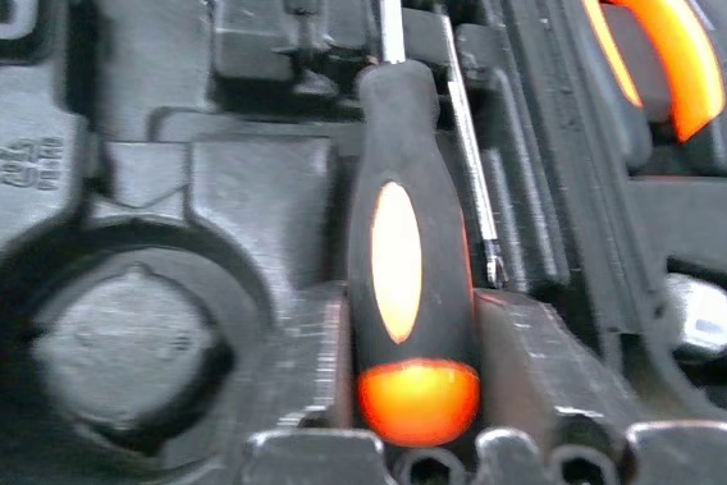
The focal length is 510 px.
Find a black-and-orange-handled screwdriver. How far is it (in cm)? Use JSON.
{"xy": [410, 273], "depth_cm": 8.4}
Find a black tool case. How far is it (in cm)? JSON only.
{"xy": [168, 128], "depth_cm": 13.5}
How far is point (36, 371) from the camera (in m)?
0.096
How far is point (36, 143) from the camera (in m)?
0.109
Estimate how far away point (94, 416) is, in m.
0.096
